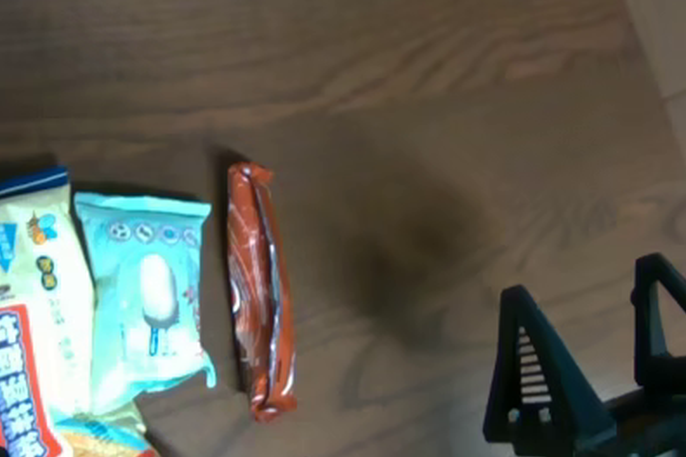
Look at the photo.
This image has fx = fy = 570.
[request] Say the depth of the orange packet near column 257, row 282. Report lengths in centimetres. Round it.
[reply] About 37 cm
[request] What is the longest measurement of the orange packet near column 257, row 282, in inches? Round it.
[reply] About 7 in
